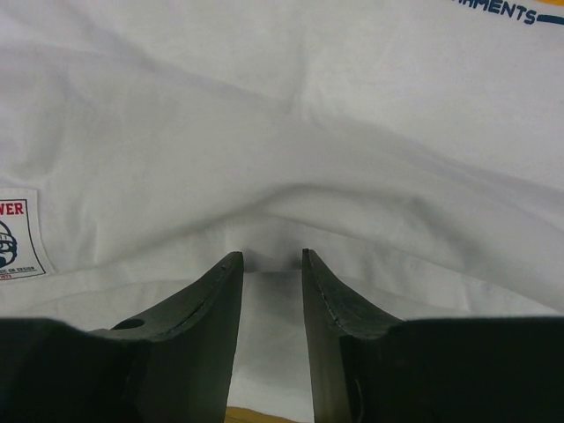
Operator: Should the camera swing left or right to carry the white cloth at pixel <381, 136> away from the centre of the view?
Robot: left
Operator: Which image half, left or right, should the arm drop a lid in so it shares a side with the part of the white cloth at pixel <381, 136>?
Robot: right
